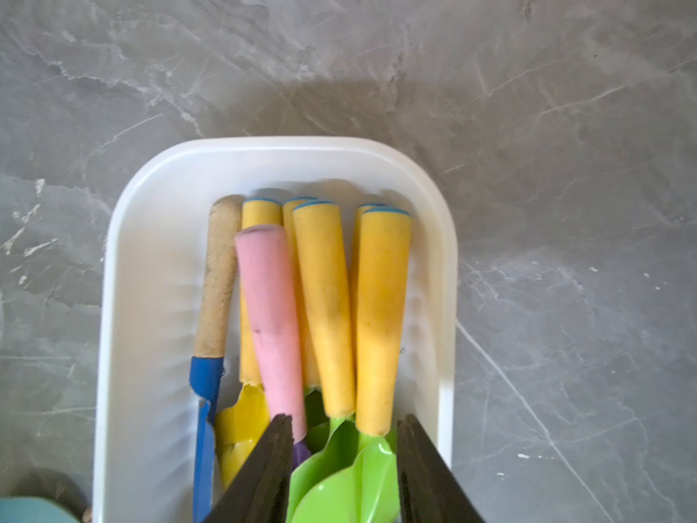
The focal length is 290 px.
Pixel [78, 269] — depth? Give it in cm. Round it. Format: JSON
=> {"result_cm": 21}
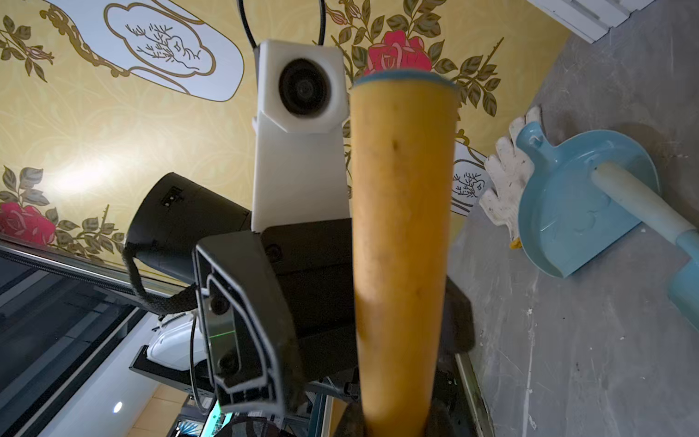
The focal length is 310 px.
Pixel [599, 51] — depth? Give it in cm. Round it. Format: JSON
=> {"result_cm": 37}
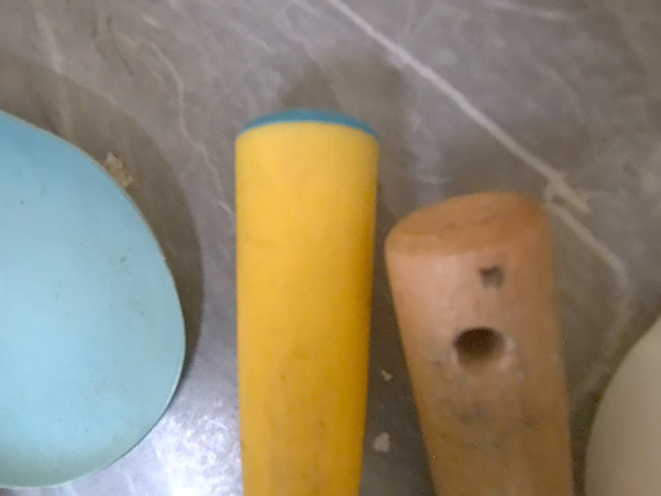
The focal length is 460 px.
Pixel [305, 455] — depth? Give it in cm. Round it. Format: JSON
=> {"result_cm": 7}
